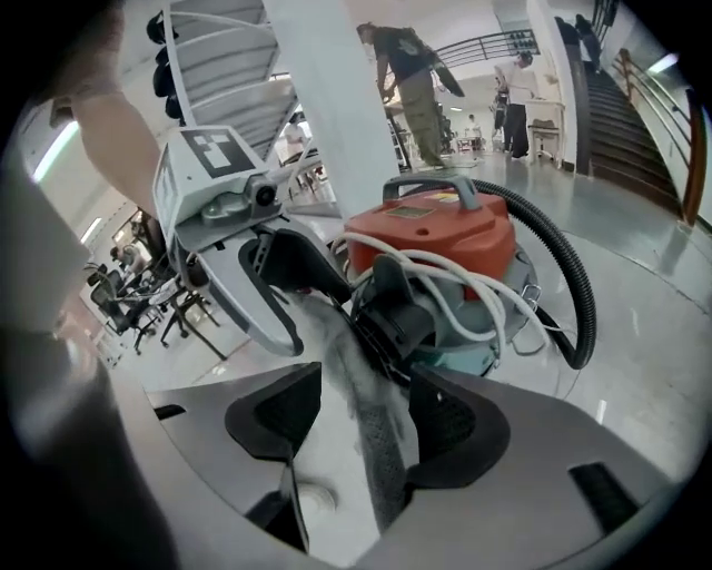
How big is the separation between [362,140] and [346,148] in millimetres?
73

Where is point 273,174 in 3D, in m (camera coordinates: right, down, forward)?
(-0.412, -0.499, 0.630)

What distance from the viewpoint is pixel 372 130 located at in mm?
516

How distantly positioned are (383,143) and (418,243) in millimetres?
681

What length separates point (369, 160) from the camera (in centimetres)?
57.7

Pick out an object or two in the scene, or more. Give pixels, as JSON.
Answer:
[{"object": "white cord", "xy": [490, 293]}, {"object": "black fitting", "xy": [388, 312]}]

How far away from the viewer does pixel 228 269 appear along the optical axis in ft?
0.315

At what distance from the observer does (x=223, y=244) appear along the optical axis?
102 mm

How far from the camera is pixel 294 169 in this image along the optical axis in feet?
2.061

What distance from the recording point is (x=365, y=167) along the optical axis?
584 millimetres

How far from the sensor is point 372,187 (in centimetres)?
63.9

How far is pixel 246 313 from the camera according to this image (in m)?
0.090

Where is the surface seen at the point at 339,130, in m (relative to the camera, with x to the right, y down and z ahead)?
(-0.085, -0.546, 0.473)

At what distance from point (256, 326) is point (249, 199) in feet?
0.333
